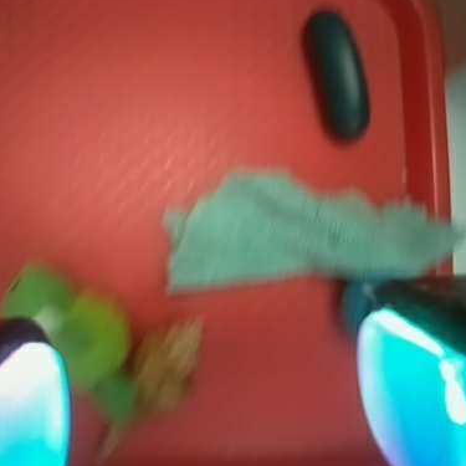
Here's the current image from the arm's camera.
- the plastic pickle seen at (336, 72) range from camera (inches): 8.6
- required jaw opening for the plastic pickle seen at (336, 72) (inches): 1.1
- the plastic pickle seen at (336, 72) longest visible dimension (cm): 7.2
